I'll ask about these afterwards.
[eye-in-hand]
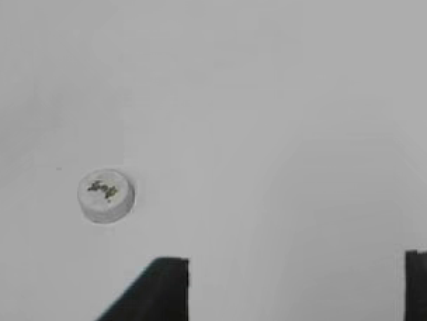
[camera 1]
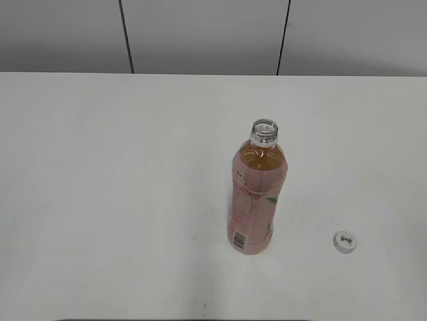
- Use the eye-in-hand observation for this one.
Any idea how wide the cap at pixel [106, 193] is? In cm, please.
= 2.9
